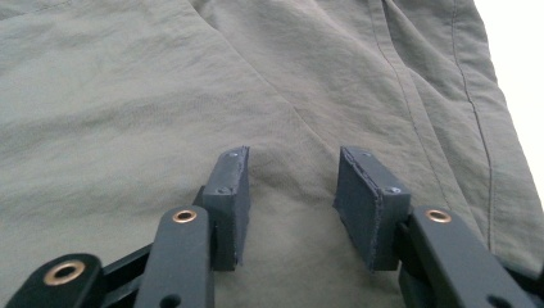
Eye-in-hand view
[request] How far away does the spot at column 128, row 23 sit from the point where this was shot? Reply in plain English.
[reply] Around 0.179 m.
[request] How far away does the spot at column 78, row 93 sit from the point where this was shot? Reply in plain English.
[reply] Around 0.152 m.
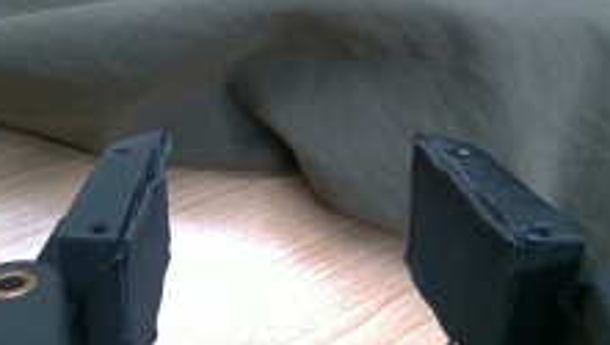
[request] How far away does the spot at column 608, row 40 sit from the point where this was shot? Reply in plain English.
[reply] Around 0.178 m.
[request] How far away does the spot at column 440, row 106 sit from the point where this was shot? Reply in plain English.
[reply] Around 0.169 m.
